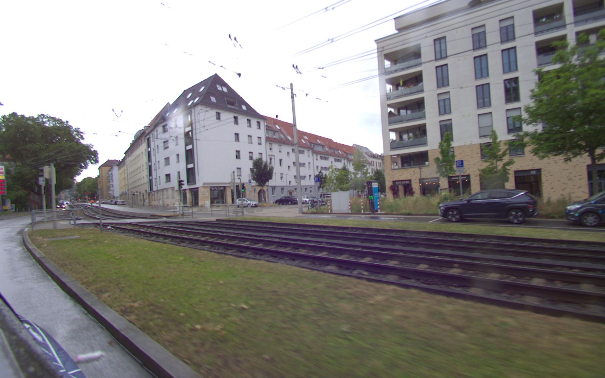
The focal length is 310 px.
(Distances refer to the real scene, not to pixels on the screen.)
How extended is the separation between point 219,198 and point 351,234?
48.4 m

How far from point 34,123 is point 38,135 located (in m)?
9.38

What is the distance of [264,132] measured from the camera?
207 feet

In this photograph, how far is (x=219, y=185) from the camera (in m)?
52.8

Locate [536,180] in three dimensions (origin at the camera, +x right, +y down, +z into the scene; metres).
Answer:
(27.14, -0.78, 35.72)

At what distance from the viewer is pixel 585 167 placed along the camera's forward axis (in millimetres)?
27402

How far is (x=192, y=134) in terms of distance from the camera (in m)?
52.0

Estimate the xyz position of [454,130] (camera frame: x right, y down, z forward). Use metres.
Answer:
(16.37, -5.84, 32.78)

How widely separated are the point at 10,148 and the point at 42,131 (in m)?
10.7

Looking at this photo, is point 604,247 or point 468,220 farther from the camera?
point 468,220

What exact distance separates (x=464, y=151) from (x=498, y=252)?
2688 cm

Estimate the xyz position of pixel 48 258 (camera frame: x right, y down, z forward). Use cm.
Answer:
(-612, 169, 771)

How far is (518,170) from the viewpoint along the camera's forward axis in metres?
29.9

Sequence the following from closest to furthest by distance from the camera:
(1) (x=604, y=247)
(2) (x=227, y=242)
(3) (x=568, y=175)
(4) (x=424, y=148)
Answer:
(1) (x=604, y=247) < (2) (x=227, y=242) < (3) (x=568, y=175) < (4) (x=424, y=148)

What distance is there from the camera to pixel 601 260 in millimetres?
6224

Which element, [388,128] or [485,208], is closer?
[485,208]

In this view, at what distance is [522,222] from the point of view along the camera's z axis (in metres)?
14.4

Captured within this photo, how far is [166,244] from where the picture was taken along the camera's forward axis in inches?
455

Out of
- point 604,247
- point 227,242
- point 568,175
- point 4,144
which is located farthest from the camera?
point 4,144

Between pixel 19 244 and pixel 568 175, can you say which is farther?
pixel 568 175

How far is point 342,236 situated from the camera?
11.9 metres

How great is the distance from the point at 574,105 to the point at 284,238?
14.4 m

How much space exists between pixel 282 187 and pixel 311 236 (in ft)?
179
